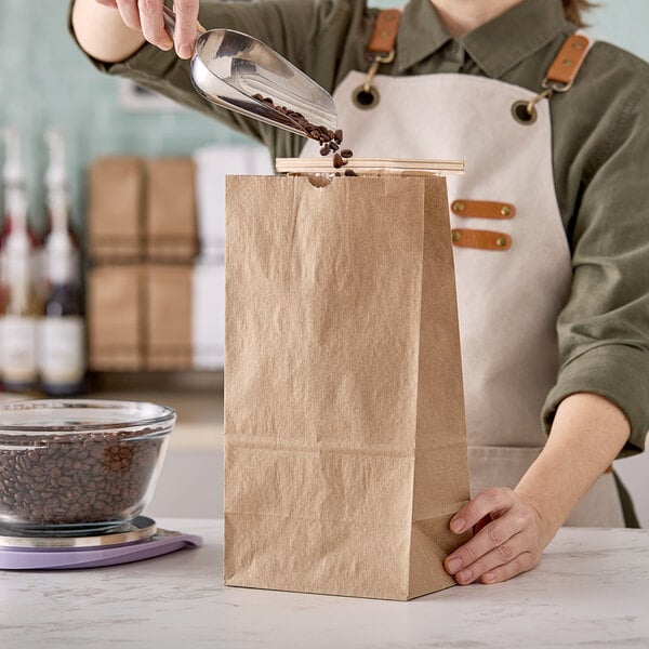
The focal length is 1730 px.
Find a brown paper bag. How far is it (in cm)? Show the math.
Location: (341, 387)
Opposite edges: (338, 180), (351, 595)
Size in the image = √((351 - 338)² + (595 - 180)²) = 415 px
True size ≈ 28.1 cm
Distance from the camera = focal length · true size / size in the image = 1730 · 28.1 / 415 = 117.1 cm
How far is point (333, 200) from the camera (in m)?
1.16
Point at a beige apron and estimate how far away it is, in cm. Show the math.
Location: (491, 276)
Opposite edges: (439, 75), (569, 522)
Size in the image = √((569 - 439)² + (522 - 75)²) = 466 px
True size ≈ 43.0 cm
Distance from the camera = focal length · true size / size in the image = 1730 · 43.0 / 466 = 159.6 cm
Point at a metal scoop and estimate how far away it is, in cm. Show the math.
Location: (255, 76)
Opposite edges: (164, 24), (335, 123)
Size in the image = √((335 - 164)² + (123 - 24)²) = 198 px
True size ≈ 13.7 cm
Distance from the camera = focal length · true size / size in the image = 1730 · 13.7 / 198 = 119.7 cm
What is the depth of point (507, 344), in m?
1.58
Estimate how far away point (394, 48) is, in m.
1.63
